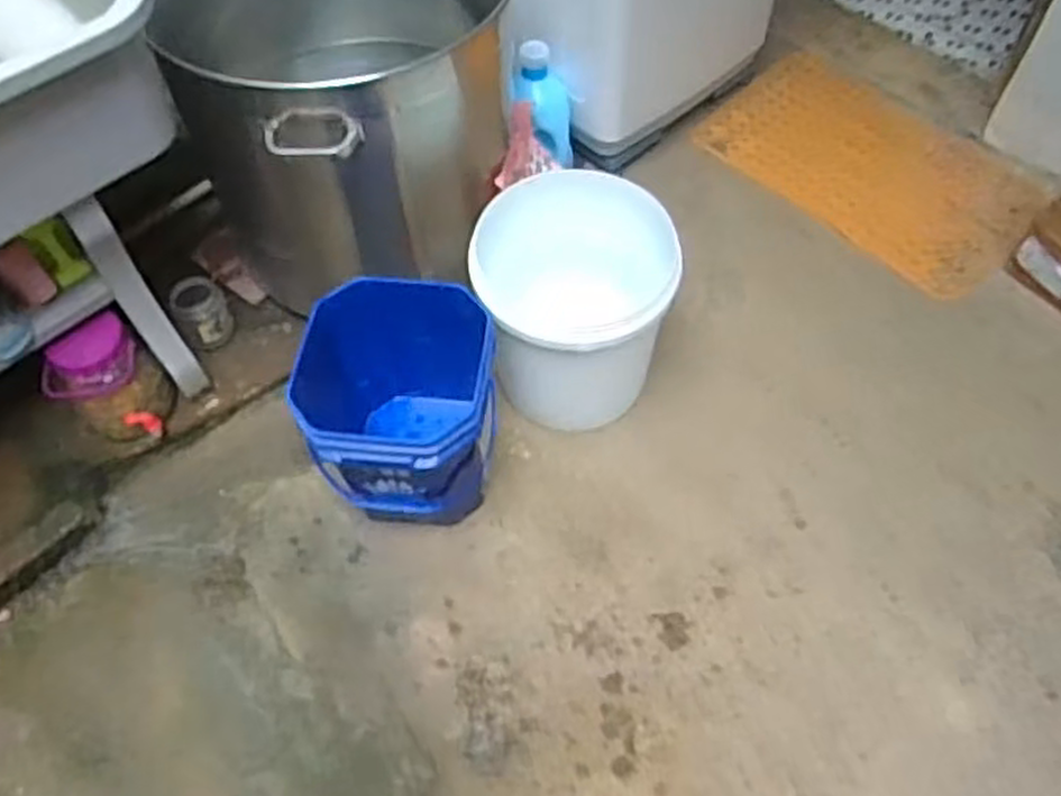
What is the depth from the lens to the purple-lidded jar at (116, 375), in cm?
142.5
